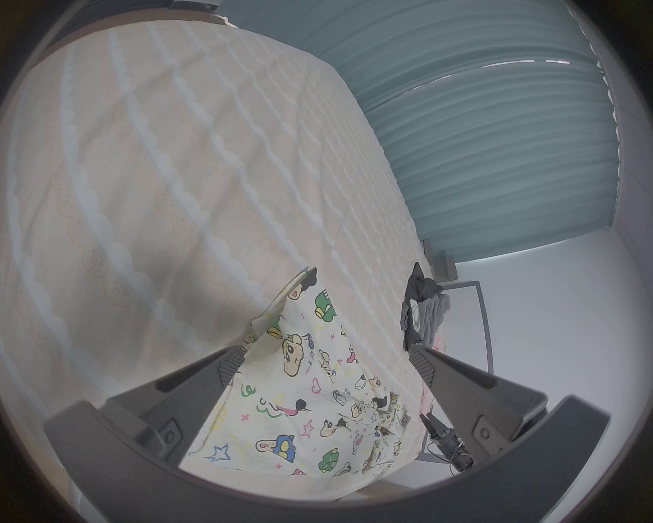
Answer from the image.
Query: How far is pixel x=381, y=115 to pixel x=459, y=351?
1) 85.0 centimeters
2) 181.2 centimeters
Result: 2) 181.2 centimeters
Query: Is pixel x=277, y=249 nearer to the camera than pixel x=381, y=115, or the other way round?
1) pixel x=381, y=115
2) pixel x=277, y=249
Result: 2) pixel x=277, y=249
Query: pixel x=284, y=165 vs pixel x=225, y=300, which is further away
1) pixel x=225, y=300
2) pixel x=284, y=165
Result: 2) pixel x=284, y=165
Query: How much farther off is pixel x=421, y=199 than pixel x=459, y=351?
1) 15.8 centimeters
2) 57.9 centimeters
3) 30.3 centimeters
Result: 3) 30.3 centimeters
